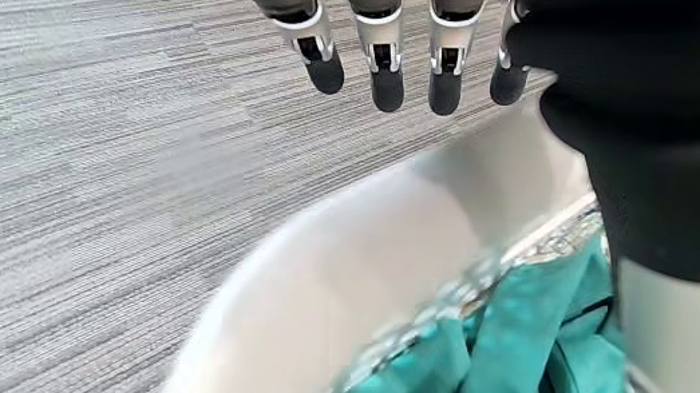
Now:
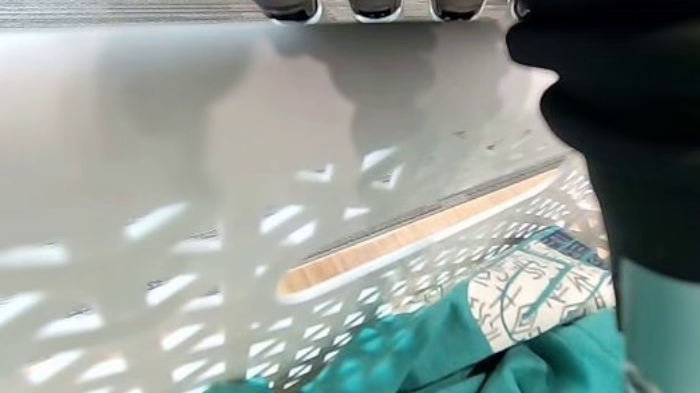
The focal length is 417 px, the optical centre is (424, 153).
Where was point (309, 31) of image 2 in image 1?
on the gripper
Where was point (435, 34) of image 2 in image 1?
on the gripper
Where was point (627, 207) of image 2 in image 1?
on the gripper
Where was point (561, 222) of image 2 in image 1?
hidden
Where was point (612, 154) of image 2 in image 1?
on the gripper
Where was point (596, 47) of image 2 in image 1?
on the gripper
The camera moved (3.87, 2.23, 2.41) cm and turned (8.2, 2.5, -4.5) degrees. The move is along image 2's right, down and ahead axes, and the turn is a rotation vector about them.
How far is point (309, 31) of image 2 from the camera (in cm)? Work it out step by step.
In image 1: it moves with the camera, so can't triangulate
Depth ≈ 8.0 cm
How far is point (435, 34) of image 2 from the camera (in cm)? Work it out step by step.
In image 1: it moves with the camera, so can't triangulate
Depth ≈ 9.9 cm
